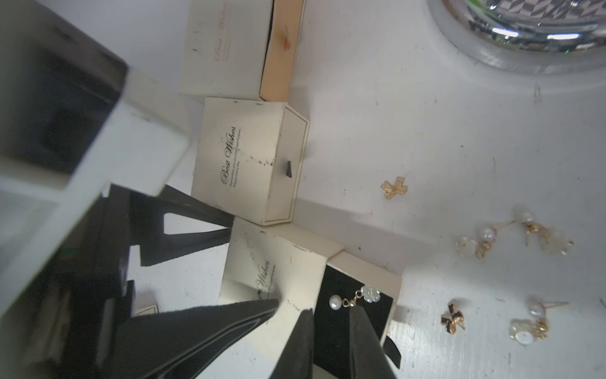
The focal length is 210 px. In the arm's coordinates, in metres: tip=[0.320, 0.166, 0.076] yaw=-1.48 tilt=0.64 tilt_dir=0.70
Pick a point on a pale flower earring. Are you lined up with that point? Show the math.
Pale flower earring: at (554, 242)
Where the gripper would land if it went straight down: (341, 290)
Error right in the picture ≈ 0.108 m
Error up in the picture ≈ 0.028 m
Picture right, in the arm's axes = (cos(yaw), sin(yaw)) = (cos(-1.48), sin(-1.48)) = (0.091, -0.996)
Picture up, in the arm's axes = (-sin(yaw), cos(yaw)) = (0.996, 0.091)
Move = error right × picture right + error up × picture up = 0.108 × (0.091, -0.996) + 0.028 × (0.996, 0.091) = (0.038, -0.105) m
Goal = tip + move = (0.320, 0.166) + (0.038, -0.105) = (0.358, 0.061) m
Distance to move = √(0.038² + (-0.105)²) = 0.112 m
Lined up (within 0.02 m)? 0.112 ≥ 0.02, so no
